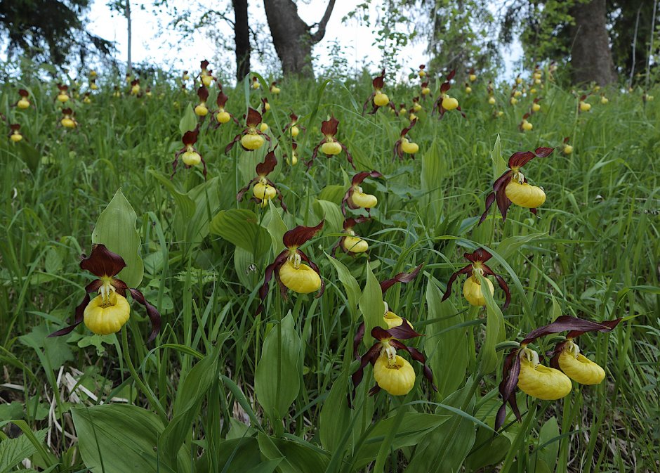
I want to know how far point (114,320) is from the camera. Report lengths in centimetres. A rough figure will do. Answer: 39 cm.
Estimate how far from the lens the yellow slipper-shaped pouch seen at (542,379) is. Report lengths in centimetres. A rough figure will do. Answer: 38 cm.
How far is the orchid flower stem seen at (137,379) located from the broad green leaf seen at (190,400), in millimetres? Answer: 38 mm.
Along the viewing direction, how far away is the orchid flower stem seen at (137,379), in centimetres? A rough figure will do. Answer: 41 cm.
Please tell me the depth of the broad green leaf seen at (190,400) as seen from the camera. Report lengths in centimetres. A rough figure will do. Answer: 40 cm.
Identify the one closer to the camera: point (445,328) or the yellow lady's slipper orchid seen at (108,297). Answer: The yellow lady's slipper orchid seen at (108,297).
